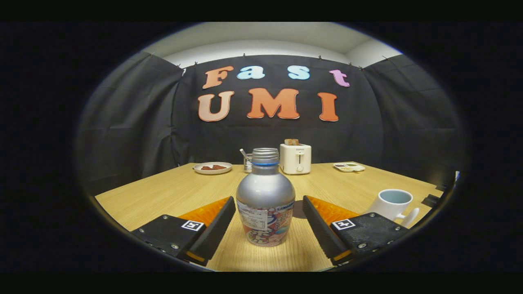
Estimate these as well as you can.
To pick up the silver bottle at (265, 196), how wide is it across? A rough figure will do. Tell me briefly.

Just about 7 centimeters.

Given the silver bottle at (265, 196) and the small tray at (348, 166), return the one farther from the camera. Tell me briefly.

The small tray is the farther one.

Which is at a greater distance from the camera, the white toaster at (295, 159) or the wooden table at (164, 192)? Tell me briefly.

Farther: the white toaster

